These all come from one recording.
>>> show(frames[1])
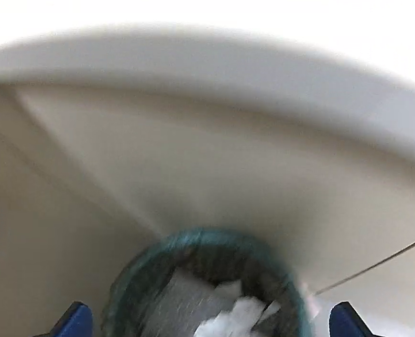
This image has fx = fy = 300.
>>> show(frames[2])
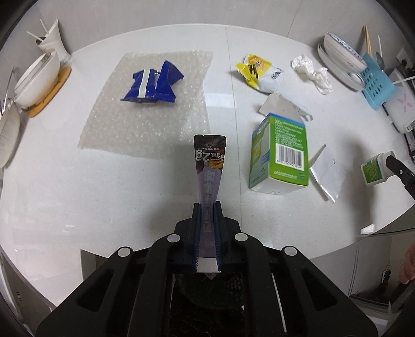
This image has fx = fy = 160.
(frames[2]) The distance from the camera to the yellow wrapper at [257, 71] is 0.231 m.
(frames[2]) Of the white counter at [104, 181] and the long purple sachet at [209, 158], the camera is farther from the white counter.
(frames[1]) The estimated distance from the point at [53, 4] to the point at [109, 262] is 0.540 m.
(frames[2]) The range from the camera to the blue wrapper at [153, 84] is 0.174 m.
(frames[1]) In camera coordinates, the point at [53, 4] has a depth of 0.148 m.
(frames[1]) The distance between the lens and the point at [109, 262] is 0.580 m.
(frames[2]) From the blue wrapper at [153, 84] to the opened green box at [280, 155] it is 0.170 m.
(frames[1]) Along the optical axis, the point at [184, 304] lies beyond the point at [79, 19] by 0.305 m.
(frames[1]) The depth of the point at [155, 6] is 0.113 m.
